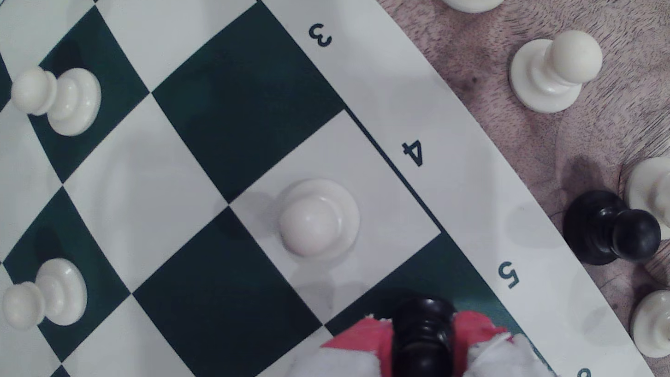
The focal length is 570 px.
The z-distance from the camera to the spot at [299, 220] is 10.5 centimetres.
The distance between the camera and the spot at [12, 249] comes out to 14.2 centimetres.
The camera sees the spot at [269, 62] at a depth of 13.5 centimetres.
